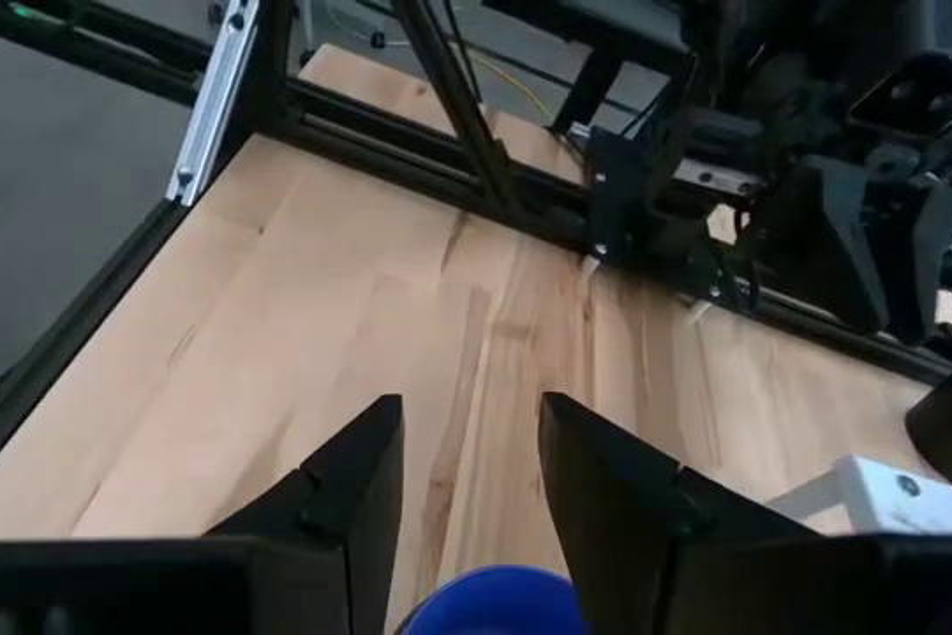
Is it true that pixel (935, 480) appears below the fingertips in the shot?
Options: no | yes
yes
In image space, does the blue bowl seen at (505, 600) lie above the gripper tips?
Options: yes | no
no
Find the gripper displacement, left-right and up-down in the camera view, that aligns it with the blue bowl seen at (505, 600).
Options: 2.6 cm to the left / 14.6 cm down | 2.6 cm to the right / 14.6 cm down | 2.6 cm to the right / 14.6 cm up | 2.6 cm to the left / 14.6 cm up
2.6 cm to the right / 14.6 cm down
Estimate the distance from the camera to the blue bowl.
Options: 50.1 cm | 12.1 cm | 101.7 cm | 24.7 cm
24.7 cm
